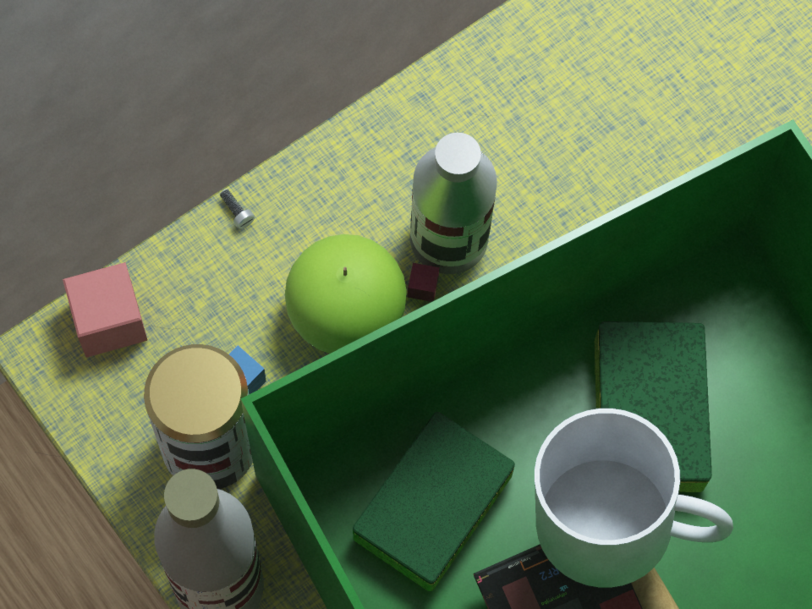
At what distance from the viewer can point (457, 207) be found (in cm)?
129.1

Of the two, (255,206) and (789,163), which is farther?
(255,206)

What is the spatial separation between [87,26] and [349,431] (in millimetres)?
530

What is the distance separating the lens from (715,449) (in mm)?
1344

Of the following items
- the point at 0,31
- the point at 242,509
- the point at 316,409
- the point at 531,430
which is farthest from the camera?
the point at 0,31

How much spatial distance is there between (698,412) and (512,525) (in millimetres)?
148

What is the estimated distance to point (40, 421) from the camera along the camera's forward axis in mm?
1346

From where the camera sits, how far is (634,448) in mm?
1232

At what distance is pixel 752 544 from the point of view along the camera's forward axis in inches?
52.01

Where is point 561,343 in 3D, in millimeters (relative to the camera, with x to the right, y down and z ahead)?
(110, 28, 1370)

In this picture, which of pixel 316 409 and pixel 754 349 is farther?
pixel 754 349

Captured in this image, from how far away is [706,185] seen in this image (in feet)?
4.14

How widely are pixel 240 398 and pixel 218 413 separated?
0.02 m

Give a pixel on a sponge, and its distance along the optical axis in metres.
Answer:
(660, 386), 1.325 metres

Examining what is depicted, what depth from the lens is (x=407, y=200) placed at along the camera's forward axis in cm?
141.1

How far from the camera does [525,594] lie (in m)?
1.25

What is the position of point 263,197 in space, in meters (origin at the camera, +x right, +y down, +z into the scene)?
(-0.104, -0.078, 1.409)

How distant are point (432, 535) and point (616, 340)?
0.19m
